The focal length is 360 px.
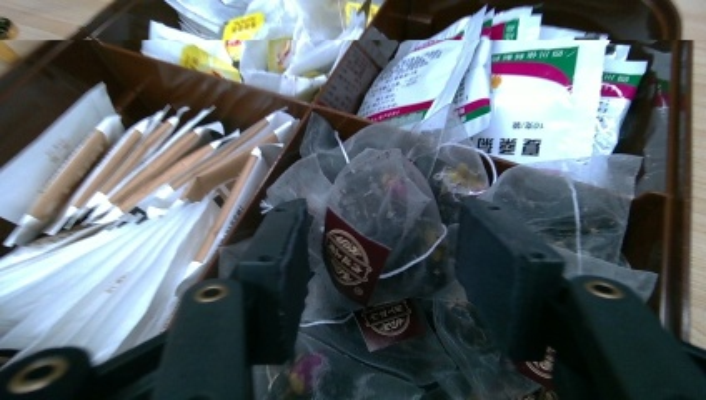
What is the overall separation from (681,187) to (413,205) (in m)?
0.08

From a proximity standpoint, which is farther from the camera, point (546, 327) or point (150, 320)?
point (150, 320)

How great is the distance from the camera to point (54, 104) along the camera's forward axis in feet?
0.53

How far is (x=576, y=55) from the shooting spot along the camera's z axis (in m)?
0.15

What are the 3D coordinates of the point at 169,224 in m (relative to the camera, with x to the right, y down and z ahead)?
(-0.063, 0.008, 0.124)

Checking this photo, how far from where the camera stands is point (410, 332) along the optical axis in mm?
112

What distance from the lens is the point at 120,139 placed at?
0.17 metres

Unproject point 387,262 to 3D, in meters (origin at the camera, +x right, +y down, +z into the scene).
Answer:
(0.009, 0.016, 0.092)

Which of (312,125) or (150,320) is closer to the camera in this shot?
(150,320)

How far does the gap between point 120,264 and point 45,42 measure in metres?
0.12

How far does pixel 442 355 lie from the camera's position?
4.32 inches

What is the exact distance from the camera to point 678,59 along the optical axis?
139 millimetres

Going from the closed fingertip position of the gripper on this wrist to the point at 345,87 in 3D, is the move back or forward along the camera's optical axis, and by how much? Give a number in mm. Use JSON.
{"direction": "forward", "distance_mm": 57}

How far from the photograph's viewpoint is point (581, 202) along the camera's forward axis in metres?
0.12

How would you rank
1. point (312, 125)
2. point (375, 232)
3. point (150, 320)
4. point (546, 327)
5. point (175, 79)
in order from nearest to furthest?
1. point (546, 327)
2. point (375, 232)
3. point (150, 320)
4. point (312, 125)
5. point (175, 79)

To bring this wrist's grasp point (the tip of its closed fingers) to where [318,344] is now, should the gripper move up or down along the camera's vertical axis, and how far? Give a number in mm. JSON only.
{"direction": "down", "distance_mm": 36}

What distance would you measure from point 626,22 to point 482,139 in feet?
0.36

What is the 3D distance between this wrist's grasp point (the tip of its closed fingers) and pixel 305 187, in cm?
2.6

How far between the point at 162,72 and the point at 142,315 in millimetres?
115

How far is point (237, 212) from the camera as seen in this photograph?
126 millimetres

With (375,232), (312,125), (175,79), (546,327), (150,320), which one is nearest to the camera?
(546,327)

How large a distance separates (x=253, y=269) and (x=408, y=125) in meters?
0.10

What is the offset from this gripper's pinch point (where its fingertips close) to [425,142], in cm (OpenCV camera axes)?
(1.7, -2.7, 1.8)

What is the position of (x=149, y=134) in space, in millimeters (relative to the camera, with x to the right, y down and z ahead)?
(-96, -31, 169)

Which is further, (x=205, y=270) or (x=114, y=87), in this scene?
(x=114, y=87)

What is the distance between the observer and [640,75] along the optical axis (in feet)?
0.51

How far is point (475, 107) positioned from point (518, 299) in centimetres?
9.8
